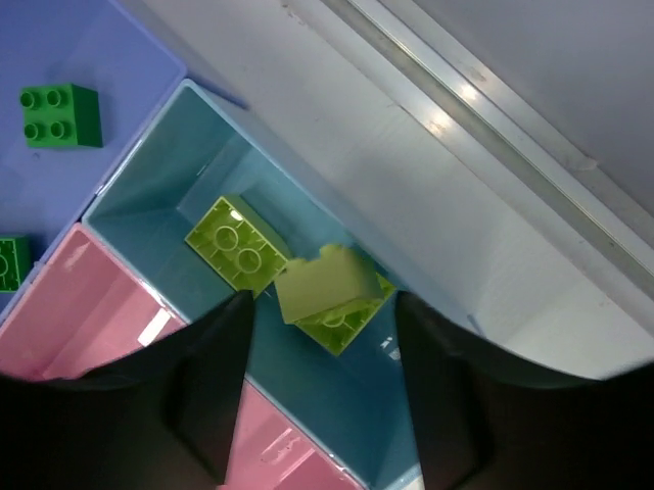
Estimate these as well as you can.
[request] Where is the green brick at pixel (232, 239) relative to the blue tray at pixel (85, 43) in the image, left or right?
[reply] Right
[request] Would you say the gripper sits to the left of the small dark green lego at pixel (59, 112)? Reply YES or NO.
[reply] NO
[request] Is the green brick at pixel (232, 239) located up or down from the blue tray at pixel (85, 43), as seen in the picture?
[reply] Down
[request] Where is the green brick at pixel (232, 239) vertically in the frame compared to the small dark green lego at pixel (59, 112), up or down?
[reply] Down
